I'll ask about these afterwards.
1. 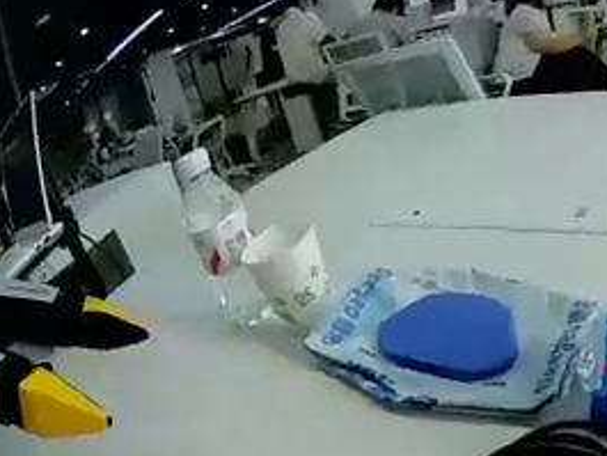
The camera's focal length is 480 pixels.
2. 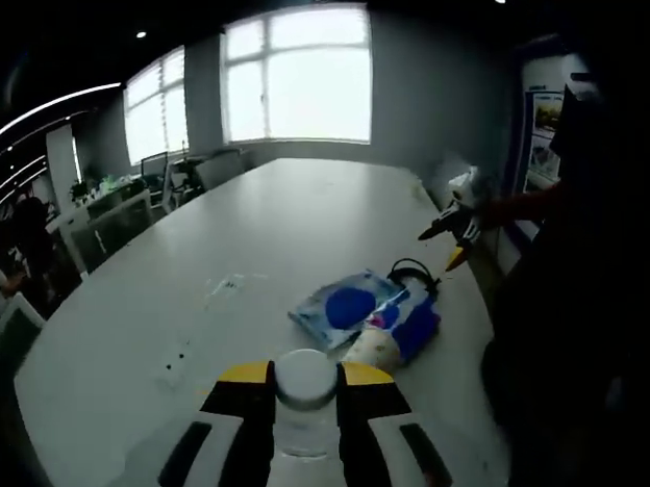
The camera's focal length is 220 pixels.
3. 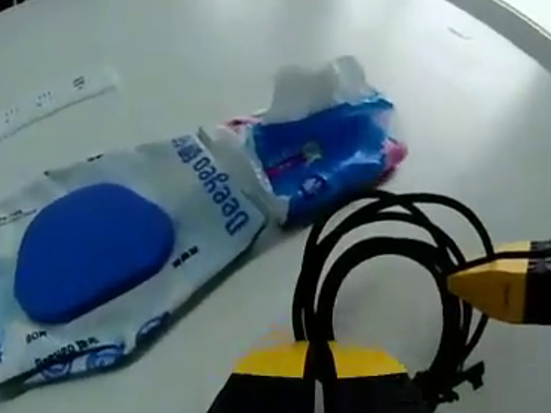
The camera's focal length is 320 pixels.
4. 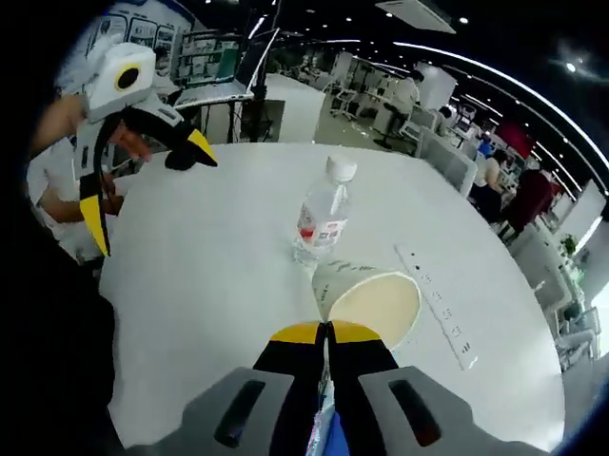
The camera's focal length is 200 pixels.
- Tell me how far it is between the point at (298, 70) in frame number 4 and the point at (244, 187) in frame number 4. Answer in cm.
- 434 centimeters
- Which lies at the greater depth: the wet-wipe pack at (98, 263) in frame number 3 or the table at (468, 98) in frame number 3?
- The table is further.
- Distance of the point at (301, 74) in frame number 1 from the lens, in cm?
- It's about 379 centimeters away.
